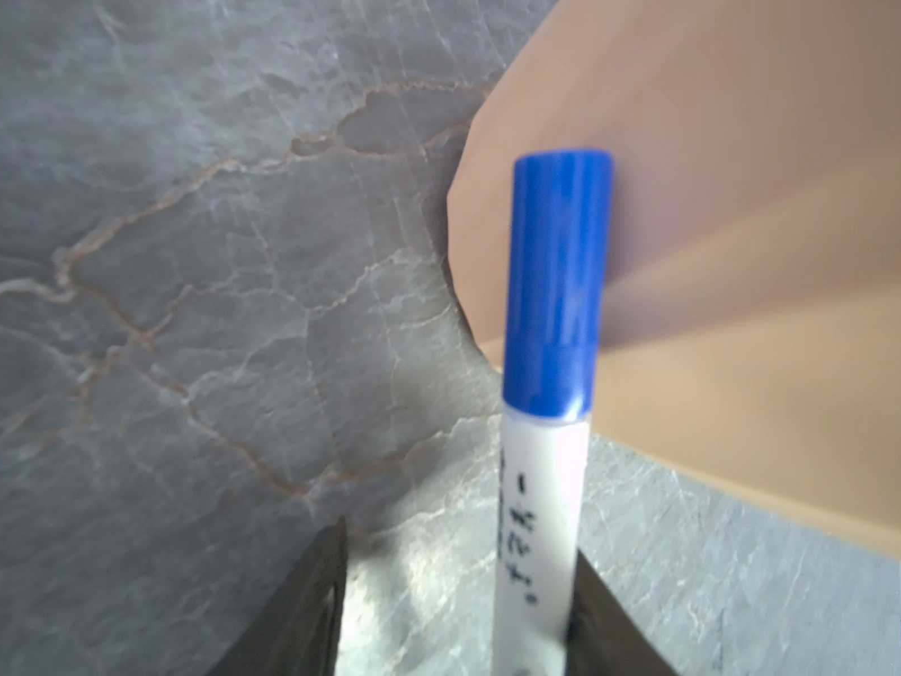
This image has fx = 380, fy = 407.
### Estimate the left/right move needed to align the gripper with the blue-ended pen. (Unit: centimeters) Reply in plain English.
Compared with the fingertips, the blue-ended pen sits off to the side by 1.9 centimetres to the right.

